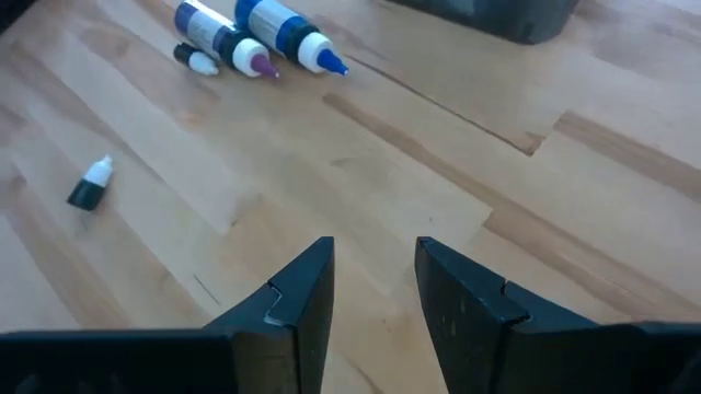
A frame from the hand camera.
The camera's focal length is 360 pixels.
What is the length of the lone bottle at its widest or tallest, whichever is longer? 4.9 centimeters.
what depth is the lone bottle at 30.0 centimeters.
